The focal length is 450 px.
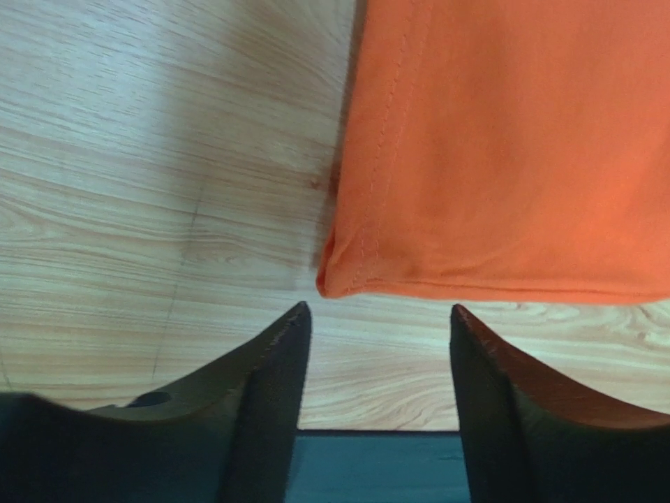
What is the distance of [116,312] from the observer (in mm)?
154

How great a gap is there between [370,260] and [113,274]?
0.082 meters

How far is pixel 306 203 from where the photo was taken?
147 millimetres

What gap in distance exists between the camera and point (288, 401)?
110 mm

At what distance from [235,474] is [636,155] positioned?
17.3 centimetres

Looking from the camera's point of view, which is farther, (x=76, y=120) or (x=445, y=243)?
(x=445, y=243)

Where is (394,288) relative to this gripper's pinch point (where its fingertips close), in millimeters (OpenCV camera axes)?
(8, -6, 20)

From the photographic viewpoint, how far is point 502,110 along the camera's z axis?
142 millimetres

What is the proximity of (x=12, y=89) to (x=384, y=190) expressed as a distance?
100 millimetres

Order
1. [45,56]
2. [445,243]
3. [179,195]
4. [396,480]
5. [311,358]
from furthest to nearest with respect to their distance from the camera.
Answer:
[396,480], [311,358], [445,243], [179,195], [45,56]

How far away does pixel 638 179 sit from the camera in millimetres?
167

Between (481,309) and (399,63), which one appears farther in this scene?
(481,309)

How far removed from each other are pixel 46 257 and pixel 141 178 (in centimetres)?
3.8

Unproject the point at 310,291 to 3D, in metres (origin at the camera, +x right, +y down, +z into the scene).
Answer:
(-0.008, 0.014, 0.165)

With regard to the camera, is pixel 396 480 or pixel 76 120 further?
pixel 396 480

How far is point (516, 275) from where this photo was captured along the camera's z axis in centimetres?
17.8

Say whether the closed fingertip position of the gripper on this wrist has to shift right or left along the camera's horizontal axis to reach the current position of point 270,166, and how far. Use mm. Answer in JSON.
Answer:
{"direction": "left", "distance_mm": 34}

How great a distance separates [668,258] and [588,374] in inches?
2.93

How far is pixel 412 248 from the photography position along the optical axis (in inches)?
6.23

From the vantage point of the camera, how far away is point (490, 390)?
0.280 feet

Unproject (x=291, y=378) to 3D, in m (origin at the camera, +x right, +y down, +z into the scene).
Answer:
(-0.010, 0.032, 0.113)

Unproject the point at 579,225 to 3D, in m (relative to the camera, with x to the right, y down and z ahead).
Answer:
(0.099, -0.011, 0.173)

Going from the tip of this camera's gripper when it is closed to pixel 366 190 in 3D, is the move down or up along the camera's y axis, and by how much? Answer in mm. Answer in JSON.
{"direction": "up", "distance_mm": 40}

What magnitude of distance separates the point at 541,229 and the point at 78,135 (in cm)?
15.6

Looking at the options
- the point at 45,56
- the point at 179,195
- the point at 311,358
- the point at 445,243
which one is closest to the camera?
the point at 45,56

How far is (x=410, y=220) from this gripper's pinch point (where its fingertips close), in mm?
33

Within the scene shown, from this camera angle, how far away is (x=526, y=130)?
14.7 cm
